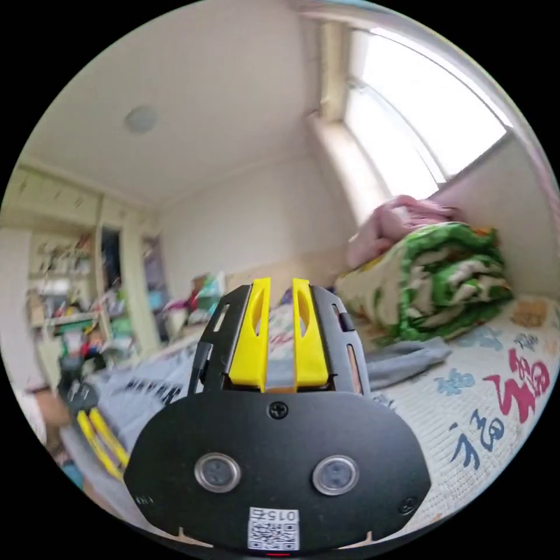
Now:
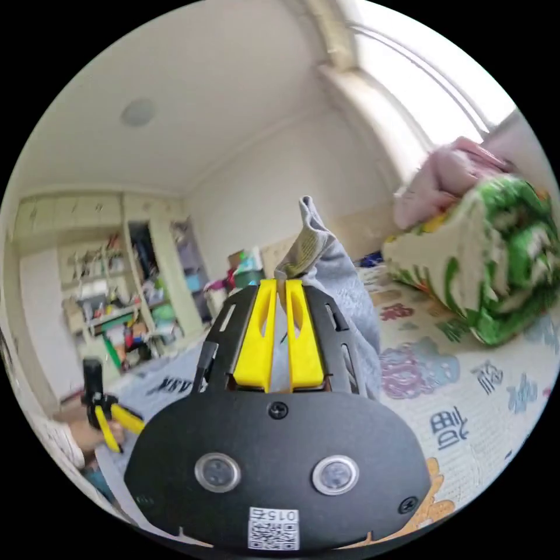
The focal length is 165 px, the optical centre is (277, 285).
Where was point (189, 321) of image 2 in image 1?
[147, 338]
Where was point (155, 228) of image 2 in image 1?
[126, 238]
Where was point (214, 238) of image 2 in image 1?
[182, 259]
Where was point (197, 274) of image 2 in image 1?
[160, 292]
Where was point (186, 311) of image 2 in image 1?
[145, 327]
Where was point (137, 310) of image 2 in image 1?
[96, 317]
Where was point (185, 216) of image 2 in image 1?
[157, 232]
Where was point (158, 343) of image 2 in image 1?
[114, 355]
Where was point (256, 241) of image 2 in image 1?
[223, 267]
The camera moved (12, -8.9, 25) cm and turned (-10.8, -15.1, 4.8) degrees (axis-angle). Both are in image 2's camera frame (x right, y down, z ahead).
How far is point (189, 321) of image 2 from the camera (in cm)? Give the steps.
In image 1: (147, 338)
Lens distortion: too large to triangulate
Depth by eye ≈ 384.4 cm
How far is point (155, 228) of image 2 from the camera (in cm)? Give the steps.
In image 1: (126, 238)
Lens distortion: too large to triangulate
Depth by eye ≈ 339.7 cm
